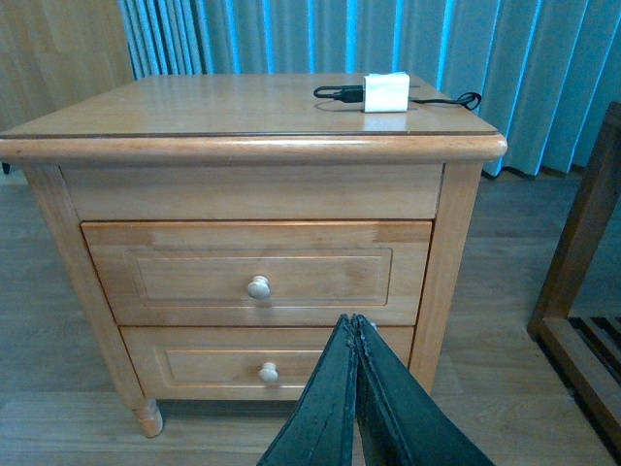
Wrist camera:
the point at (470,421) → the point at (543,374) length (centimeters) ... 20
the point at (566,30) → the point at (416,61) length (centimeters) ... 53
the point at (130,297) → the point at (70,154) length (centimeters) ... 18
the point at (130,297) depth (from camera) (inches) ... 18
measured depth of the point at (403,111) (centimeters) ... 42
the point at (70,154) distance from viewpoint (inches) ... 14
